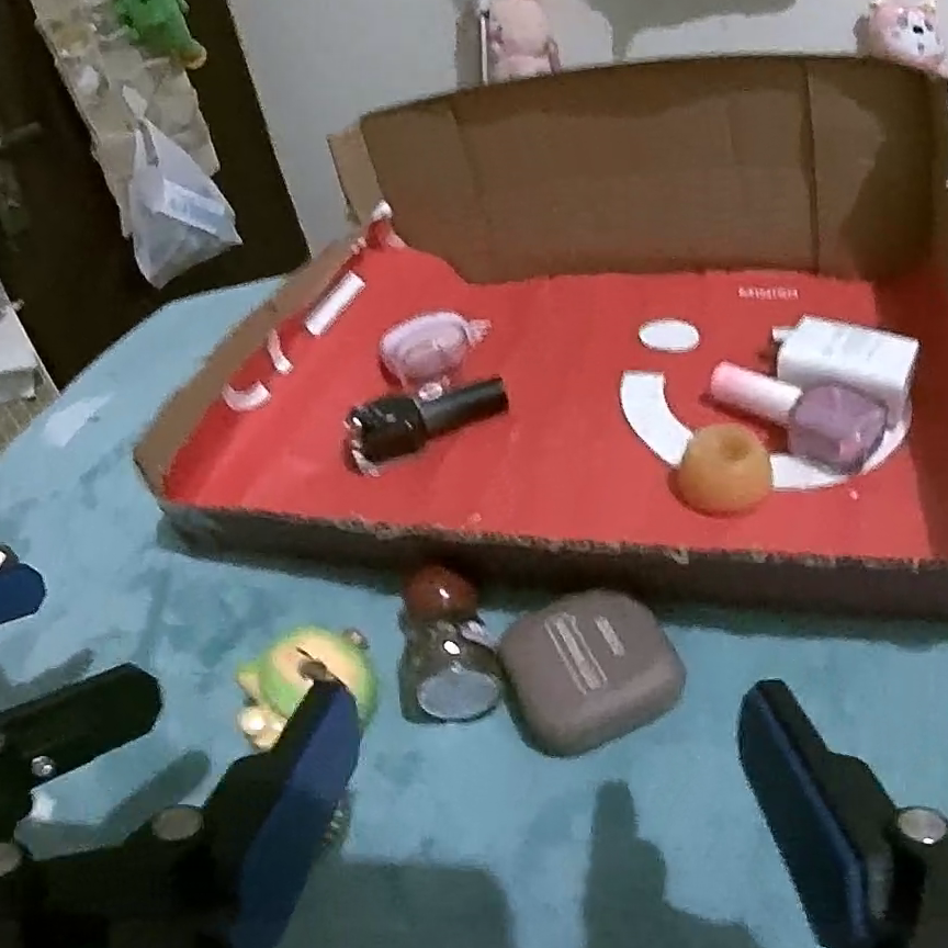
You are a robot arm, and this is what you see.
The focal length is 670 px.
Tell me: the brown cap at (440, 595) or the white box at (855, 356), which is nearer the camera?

brown cap

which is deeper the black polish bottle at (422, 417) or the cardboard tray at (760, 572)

black polish bottle

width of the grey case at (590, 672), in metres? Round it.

0.05

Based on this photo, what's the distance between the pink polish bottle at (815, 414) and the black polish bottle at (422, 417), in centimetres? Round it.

17

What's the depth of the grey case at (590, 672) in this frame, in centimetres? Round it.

19

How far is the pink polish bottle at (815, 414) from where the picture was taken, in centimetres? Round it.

25

